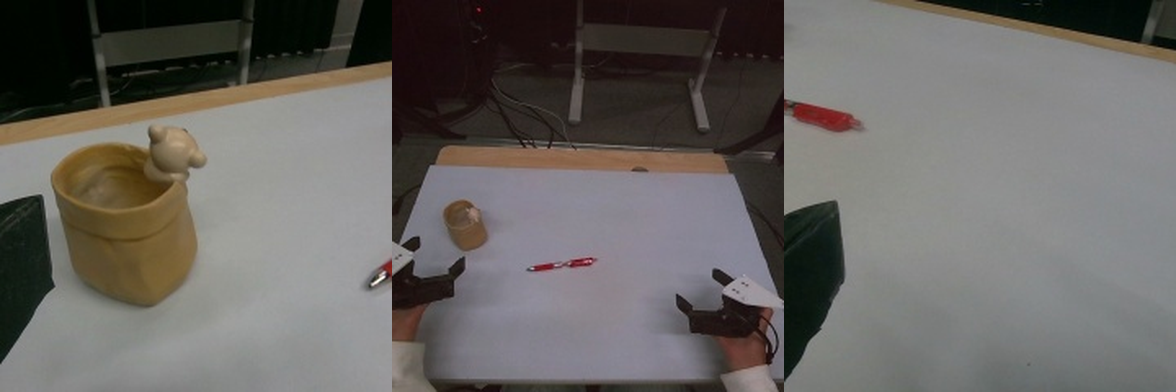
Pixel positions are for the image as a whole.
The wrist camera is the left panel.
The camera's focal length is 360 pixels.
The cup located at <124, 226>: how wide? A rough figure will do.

I'd estimate 72 mm.

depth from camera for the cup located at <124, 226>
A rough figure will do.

It's 185 mm away.

